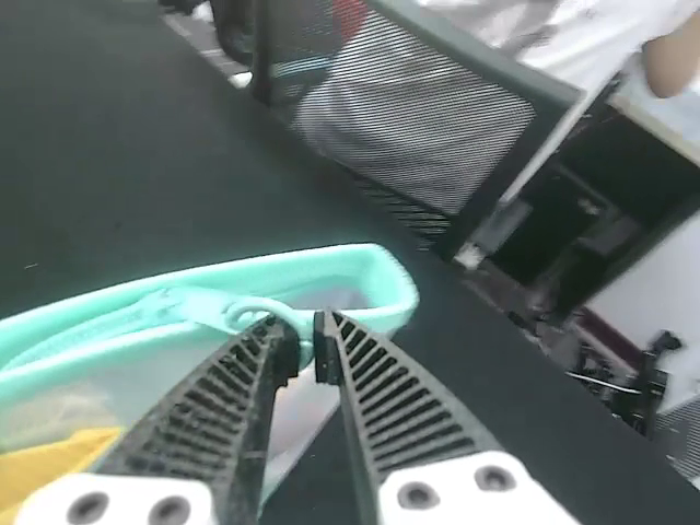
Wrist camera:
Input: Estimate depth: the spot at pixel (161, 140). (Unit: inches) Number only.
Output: 19.7
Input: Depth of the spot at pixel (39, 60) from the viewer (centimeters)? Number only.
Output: 52.2
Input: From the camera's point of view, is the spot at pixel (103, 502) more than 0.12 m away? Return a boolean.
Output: false
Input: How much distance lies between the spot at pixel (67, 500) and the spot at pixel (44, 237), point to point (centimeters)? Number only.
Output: 35.2
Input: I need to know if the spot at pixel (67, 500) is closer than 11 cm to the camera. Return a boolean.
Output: true
